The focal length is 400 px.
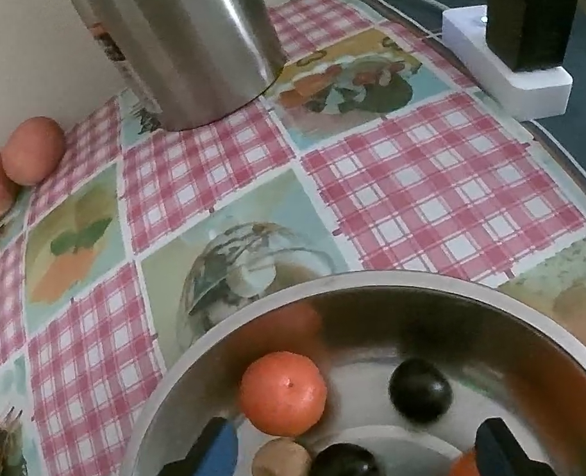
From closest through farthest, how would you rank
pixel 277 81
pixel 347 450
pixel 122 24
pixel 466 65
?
pixel 347 450, pixel 122 24, pixel 466 65, pixel 277 81

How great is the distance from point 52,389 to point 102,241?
0.361 ft

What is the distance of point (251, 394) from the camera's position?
5.90 inches

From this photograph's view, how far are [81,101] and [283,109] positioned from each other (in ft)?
0.87

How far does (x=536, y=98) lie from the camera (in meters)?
0.20

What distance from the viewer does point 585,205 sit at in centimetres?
17.5

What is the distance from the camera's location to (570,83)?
0.19 meters

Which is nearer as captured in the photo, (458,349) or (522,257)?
(458,349)

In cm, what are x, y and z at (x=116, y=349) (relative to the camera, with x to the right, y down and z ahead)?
(-11.0, 6.2, 21.7)

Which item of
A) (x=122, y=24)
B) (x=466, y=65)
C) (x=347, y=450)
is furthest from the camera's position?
(x=466, y=65)

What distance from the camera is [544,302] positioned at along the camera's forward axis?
6.18 inches

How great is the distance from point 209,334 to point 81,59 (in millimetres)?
364

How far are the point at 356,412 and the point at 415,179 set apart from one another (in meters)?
0.13

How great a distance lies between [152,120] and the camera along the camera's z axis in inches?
13.16

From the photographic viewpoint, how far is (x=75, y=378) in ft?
0.71

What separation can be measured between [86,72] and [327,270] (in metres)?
0.36

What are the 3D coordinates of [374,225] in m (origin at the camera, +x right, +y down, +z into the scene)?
(0.043, -0.007, 0.205)

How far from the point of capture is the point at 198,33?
0.794 ft

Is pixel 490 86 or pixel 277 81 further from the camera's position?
pixel 277 81

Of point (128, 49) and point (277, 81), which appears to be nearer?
point (128, 49)

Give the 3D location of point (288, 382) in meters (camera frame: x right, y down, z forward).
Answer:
(-0.002, 0.057, 0.147)

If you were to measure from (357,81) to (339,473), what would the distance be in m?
0.25

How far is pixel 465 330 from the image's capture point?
14.4 centimetres
